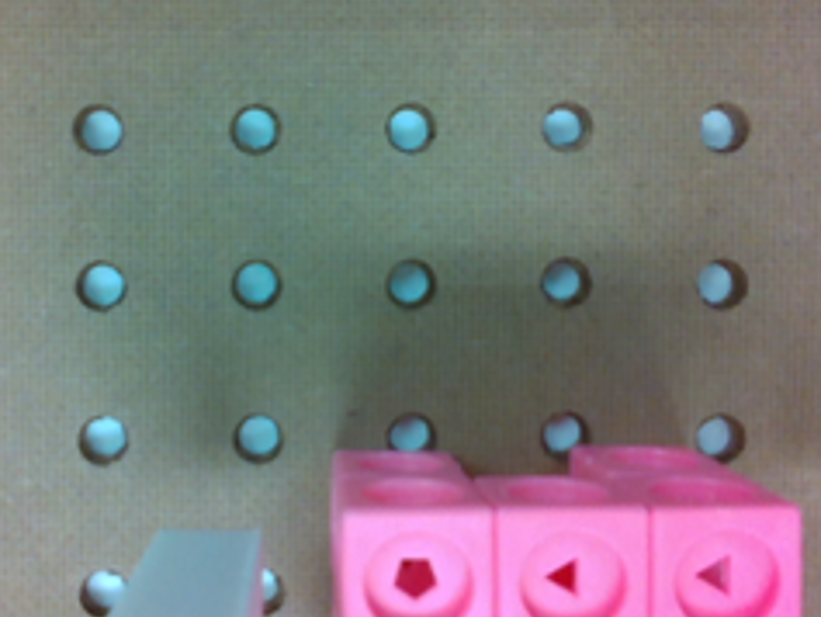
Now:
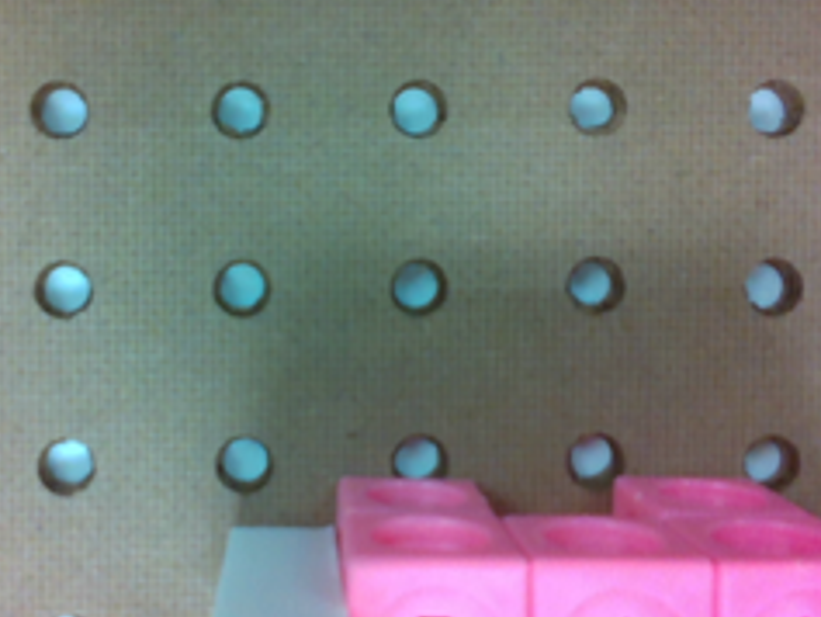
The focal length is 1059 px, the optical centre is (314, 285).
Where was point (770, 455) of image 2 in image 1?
[720, 432]
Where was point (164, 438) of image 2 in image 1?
[188, 416]
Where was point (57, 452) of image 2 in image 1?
[95, 428]
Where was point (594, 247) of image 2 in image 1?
[564, 249]
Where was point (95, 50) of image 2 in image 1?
[129, 77]
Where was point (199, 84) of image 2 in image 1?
[219, 107]
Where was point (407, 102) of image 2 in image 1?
[401, 122]
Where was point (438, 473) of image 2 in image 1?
[428, 446]
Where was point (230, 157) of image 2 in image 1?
[246, 170]
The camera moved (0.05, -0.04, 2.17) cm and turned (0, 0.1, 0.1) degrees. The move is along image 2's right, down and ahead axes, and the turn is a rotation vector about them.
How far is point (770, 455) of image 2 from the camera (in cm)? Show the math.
Same point in image 1: (720, 432)
Lens distortion: small
Without the rotation = (720, 432) rotated by (0, -0.1, -0.1) degrees = (718, 431)
Parallax in x = 718 - 770 = -52 px
Pixels from centre = 718 - 314 = 404 px
Depth = (focal length · move right - pixels from centre · move ahead) / parallax = (1059 · 0.05 - 404 · 2.17) / (-52) = (52.95 - 876.68) / (-52) = -823.73 / (-52) = 15.8 cm
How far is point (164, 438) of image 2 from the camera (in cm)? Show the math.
Same point in image 1: (188, 416)
Lens distortion: small
Without the rotation = (188, 416) rotated by (0, -0.1, -0.1) degrees = (186, 416)
Parallax in x = 186 - 164 = 22 px
Pixels from centre = 186 - 314 = -128 px
Depth = (focal length · move right - pixels from centre · move ahead) / parallax = (1059 · 0.05 - (-128) · 2.17) / 22 = (52.95 - (-277.76)) / 22 = 330.71 / 22 = 15.0 cm
